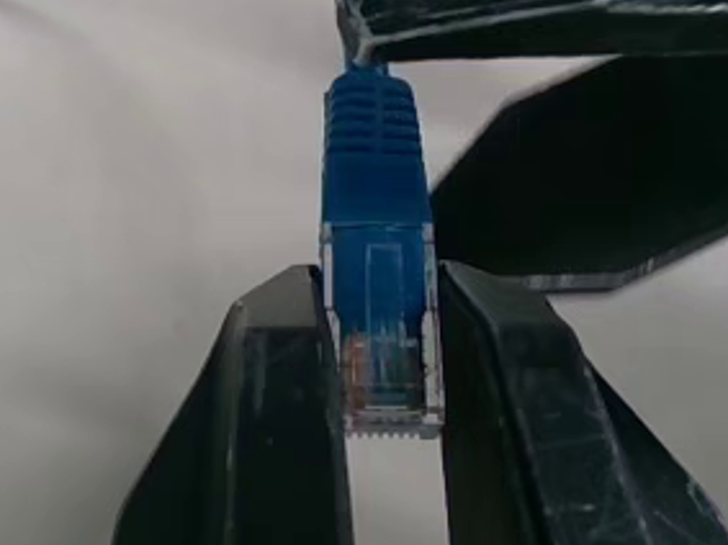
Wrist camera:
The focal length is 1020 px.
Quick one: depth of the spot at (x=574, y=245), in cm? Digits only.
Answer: 11.1
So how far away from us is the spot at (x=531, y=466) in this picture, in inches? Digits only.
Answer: 2.7
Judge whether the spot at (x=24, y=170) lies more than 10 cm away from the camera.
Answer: yes
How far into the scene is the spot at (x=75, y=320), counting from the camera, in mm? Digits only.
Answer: 179
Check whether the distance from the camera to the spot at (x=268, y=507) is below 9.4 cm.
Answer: yes
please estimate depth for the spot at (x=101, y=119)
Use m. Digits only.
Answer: 0.217
